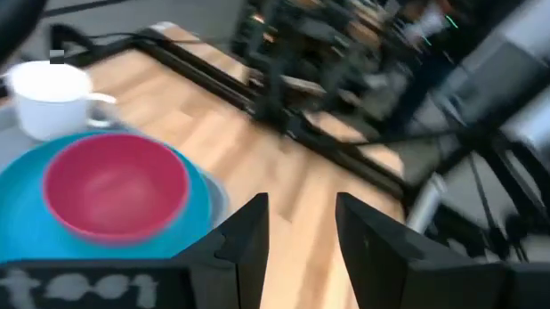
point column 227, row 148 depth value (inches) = 23.3
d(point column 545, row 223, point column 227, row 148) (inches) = 27.5
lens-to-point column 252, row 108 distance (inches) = 27.6
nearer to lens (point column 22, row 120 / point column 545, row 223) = point column 22, row 120
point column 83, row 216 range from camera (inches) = 13.7
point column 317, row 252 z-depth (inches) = 19.3
